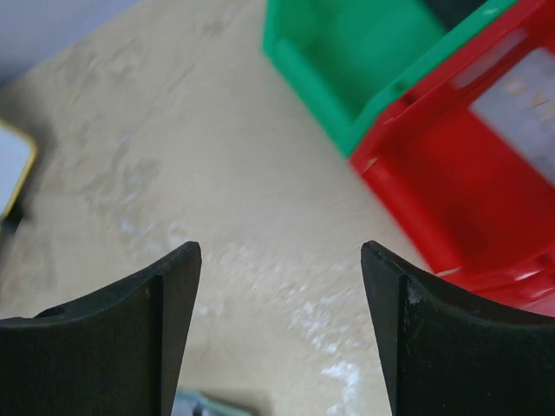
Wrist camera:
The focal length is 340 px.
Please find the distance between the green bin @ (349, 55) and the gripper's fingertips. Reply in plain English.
The green bin @ (349, 55) is located 20.9 centimetres from the end effector's fingertips.
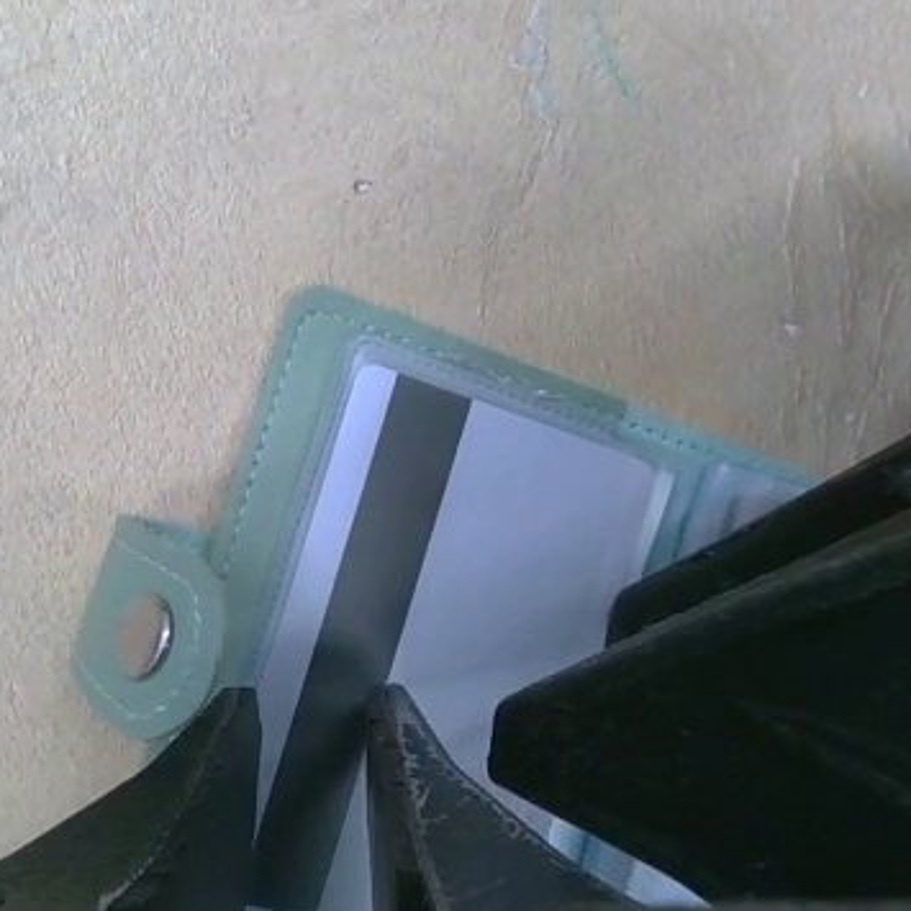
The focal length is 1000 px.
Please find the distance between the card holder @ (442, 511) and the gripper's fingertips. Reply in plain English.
The card holder @ (442, 511) is located 3.7 centimetres from the end effector's fingertips.
